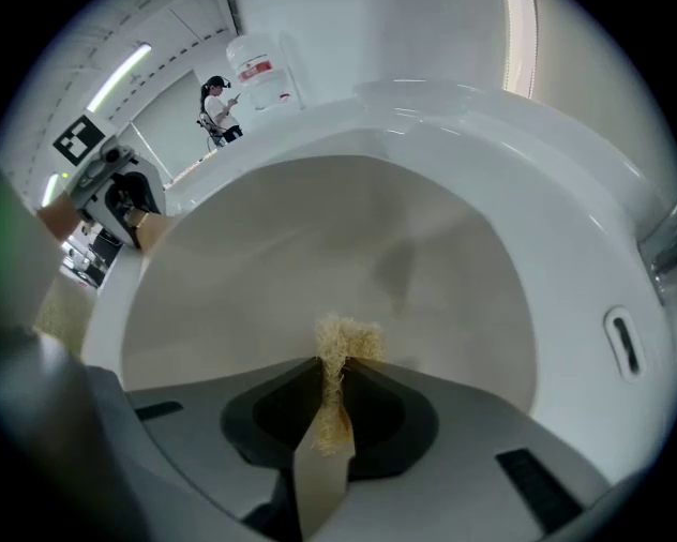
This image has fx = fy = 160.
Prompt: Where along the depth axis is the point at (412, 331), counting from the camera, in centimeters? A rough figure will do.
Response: Maybe 13 cm.

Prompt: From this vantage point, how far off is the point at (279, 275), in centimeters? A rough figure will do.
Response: Roughly 17 cm from the viewpoint.

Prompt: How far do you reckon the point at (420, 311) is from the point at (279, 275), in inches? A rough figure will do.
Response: I get 6 in.

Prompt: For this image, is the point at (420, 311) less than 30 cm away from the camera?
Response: Yes.

